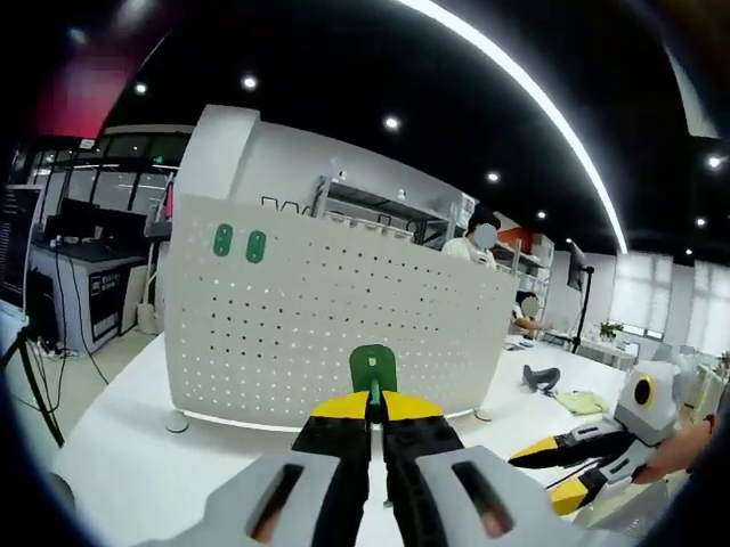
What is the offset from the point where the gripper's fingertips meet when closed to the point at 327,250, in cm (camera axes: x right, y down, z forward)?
(-6.1, -9.3, 22.4)

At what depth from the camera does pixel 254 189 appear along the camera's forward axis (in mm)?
2366

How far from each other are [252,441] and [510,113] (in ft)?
9.967

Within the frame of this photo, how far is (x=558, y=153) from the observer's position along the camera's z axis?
2032 millimetres

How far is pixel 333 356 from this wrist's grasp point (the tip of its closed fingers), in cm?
26.5

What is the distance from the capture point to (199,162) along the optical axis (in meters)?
1.834

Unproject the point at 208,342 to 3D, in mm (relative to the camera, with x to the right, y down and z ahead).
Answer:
(-247, 96, 296)

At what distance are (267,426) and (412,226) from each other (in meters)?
3.089

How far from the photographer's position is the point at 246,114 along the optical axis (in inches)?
76.71

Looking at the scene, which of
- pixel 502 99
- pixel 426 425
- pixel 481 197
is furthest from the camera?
pixel 481 197

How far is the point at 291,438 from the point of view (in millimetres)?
340

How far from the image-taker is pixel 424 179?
3.197 meters

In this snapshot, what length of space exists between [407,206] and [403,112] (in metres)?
1.129

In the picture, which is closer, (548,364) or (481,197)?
(548,364)

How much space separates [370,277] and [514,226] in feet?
15.714

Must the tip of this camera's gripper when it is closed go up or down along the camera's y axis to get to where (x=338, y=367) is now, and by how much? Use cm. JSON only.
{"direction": "down", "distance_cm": 9.6}

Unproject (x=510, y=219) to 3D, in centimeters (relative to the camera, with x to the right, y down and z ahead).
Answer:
(275.4, -118.4, 409.9)

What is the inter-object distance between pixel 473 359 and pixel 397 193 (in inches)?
113.24

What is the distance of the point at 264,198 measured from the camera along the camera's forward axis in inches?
95.35

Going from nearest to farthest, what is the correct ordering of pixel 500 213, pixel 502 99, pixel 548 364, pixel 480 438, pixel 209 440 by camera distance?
1. pixel 209 440
2. pixel 480 438
3. pixel 548 364
4. pixel 502 99
5. pixel 500 213

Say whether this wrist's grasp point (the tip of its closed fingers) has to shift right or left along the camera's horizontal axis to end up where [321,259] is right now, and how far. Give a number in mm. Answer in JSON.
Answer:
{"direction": "left", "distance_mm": 71}

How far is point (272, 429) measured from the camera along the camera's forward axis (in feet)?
1.135

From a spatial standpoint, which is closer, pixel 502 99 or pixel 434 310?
pixel 434 310

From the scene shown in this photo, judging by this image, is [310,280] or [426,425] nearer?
[426,425]

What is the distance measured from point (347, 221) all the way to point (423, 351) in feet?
6.532

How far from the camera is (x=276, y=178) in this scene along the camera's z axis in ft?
8.019

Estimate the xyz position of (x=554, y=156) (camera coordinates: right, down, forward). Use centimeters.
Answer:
(236.3, -157.7, 212.0)
